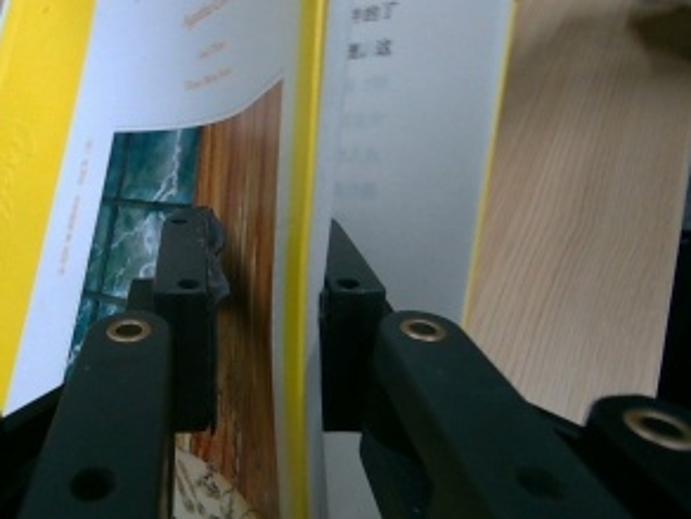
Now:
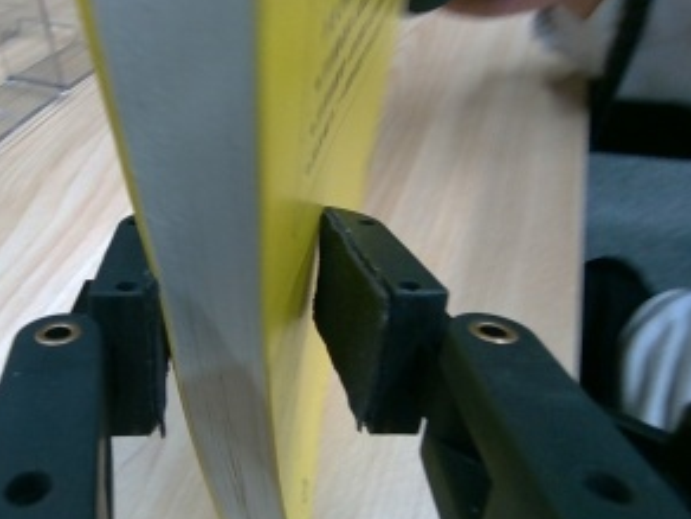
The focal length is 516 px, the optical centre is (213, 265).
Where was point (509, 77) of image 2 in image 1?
[602, 16]
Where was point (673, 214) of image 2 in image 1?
out of view
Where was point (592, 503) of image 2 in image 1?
on the gripper
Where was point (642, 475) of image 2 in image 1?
on the gripper
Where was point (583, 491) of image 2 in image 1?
on the gripper
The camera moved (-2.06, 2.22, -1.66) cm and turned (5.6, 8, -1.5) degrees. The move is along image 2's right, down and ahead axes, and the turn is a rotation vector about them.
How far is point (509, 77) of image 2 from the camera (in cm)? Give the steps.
Match in image 1: (602, 16)
Lens distortion: small
With the camera's turn undone = (602, 16) rotated by (-5.6, -8, 1.5) degrees = (492, 102)
Parallax in y = 102 - 77 = 25 px
Pixels from centre = 102 - 265 = -163 px
Depth = (focal length × move down - pixels from centre × move ahead) / parallax = (516 × 2.22 - (-163) × (-1.66)) / 25 = (1145.52 - 270.58) / 25 = 874.94 / 25 = 35.0 cm
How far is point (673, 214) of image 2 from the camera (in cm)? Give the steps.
Match in image 1: out of view, so can't triangulate
Depth ≈ 113.9 cm
